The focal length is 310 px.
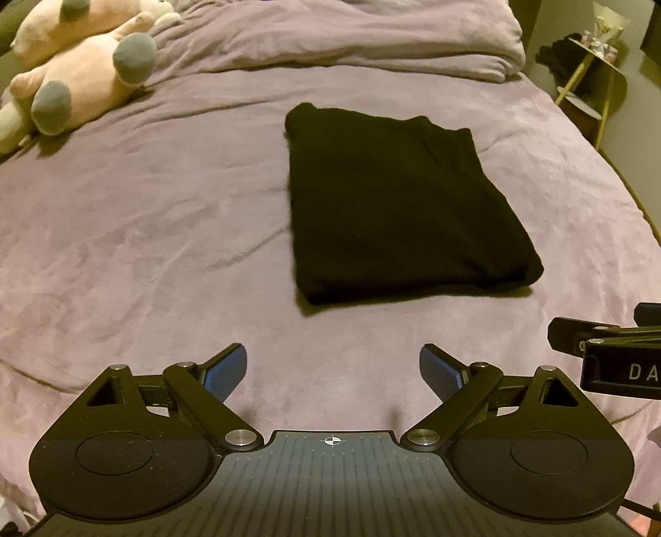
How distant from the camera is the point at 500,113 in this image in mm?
460

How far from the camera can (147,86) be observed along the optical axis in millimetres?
528

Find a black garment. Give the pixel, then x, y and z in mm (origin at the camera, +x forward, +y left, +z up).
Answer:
(396,206), at (259, -57, 57)

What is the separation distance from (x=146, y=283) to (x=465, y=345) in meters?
0.287

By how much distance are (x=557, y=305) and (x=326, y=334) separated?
0.236 meters

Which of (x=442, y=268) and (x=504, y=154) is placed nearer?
(x=442, y=268)

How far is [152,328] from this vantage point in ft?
0.750

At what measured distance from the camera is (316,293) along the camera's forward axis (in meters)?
0.232

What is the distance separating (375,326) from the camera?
237mm

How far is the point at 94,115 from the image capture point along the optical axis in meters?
0.445

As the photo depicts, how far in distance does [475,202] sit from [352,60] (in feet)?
1.570

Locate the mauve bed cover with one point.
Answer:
(144, 227)

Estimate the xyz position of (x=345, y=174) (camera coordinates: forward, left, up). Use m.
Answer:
(0.275, -0.014, 0.091)

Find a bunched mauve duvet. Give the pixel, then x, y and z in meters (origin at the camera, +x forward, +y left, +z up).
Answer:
[350,37], at (0.519, -0.044, 0.501)

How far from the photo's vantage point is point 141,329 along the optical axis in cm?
22.7

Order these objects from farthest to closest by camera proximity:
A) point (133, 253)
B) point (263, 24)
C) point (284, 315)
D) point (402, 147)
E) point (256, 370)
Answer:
point (263, 24)
point (402, 147)
point (133, 253)
point (284, 315)
point (256, 370)

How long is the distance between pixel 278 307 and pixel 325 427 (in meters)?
0.102

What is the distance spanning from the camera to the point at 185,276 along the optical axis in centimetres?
25.8

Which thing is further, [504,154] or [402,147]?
[504,154]

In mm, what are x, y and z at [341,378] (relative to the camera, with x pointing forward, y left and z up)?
(214, -8, -77)
